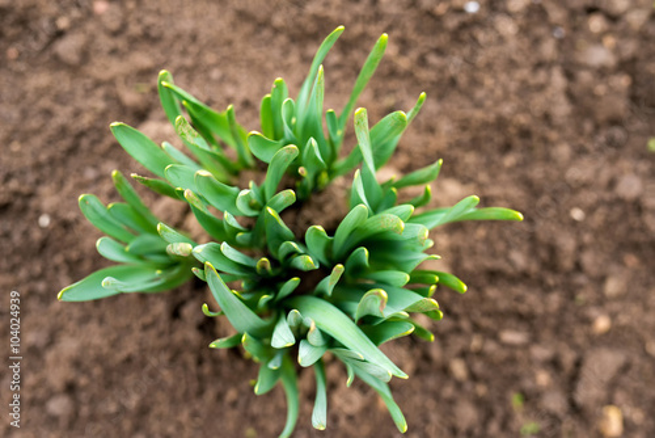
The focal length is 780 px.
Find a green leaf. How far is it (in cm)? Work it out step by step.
Position in the image: (122, 282)
Opposite edges: (59, 293), (187, 272)
Size in the image = sqrt((187 - 59)**2 + (293 - 272)**2) = 130 px
Actual size ~ 7.6 cm
Distance from the camera = focal length * actual size / size in the image = 780 * 7.6 / 130 = 45.6 cm
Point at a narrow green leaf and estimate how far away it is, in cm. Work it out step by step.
Position in the image: (343, 331)
Opposite edges: (295, 297), (406, 377)
Size in the image = sqrt((406 - 295)**2 + (377 - 297)**2) = 137 px
Actual size ~ 7.4 cm
Distance from the camera = focal length * actual size / size in the image = 780 * 7.4 / 137 = 42.1 cm
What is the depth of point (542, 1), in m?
0.624
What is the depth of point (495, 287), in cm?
58.4
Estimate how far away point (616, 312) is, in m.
0.589
